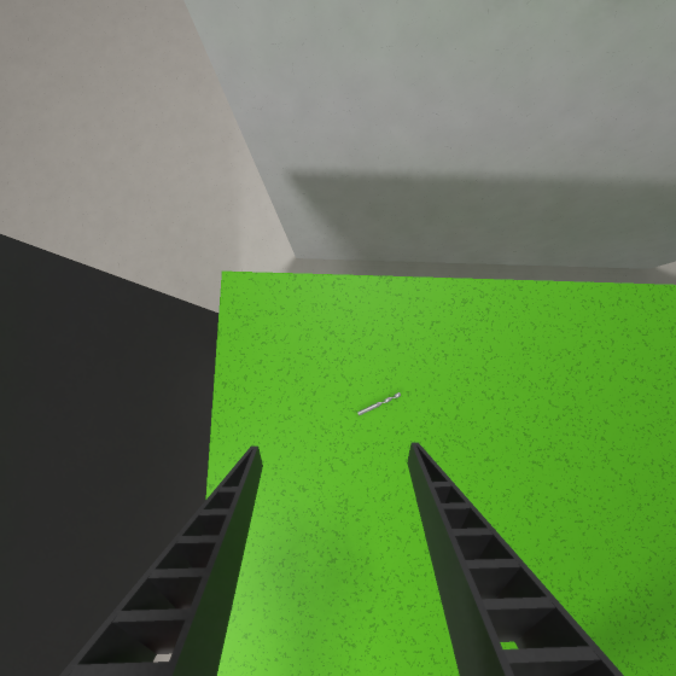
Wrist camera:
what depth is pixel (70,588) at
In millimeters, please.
Its depth is about 417 millimeters.
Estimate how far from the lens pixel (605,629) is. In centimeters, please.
About 35.9 centimeters from the camera.
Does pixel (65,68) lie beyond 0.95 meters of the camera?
Yes.
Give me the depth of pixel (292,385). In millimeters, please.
Its depth is about 388 millimeters.
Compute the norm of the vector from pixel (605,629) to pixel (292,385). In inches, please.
23.0 inches or so.
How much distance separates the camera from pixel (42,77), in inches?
I'd estimate 46.6 inches.
